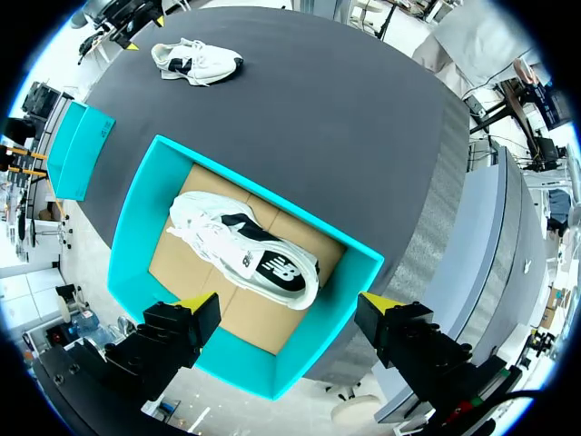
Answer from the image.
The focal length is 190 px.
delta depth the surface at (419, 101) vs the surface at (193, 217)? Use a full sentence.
From the viewpoint, the surface at (419, 101) is farther than the surface at (193, 217) by approximately 81mm.
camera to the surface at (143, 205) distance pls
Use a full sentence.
Relative to the camera, the surface at (143, 205) sits at a depth of 267mm.
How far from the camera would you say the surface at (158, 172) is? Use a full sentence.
The depth of the surface at (158, 172) is 265mm.
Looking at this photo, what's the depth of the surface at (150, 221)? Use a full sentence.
The surface at (150, 221) has a depth from the camera of 304mm.
